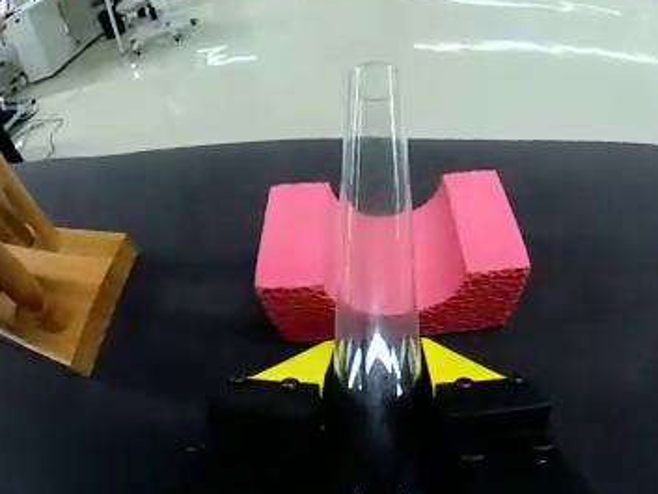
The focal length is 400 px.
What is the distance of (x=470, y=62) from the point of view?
71.24 inches

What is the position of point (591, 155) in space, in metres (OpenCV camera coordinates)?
(0.142, -0.048, 0.176)

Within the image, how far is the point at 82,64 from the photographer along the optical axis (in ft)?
8.852

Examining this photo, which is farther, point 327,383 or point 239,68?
point 239,68

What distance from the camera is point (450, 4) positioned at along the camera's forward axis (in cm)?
234.6

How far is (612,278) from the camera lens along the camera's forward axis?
132 millimetres

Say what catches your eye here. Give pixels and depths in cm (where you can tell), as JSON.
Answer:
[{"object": "clear glass test tube", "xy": [373, 205]}, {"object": "pink foam block", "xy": [470, 256], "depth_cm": 10.7}]

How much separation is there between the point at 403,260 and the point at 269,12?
311.1cm

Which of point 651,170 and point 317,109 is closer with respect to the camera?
point 651,170

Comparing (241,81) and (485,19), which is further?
(485,19)

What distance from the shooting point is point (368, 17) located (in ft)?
7.550

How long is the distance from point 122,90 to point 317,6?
5.084 ft

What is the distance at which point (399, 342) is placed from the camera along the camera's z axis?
9.6 centimetres

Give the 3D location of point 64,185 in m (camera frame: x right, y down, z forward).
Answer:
(-0.183, -0.035, 0.224)

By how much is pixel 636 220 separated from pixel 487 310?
0.102 meters

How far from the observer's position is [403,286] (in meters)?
0.101

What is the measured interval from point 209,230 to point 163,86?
230.6cm

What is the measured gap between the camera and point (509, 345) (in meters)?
0.126
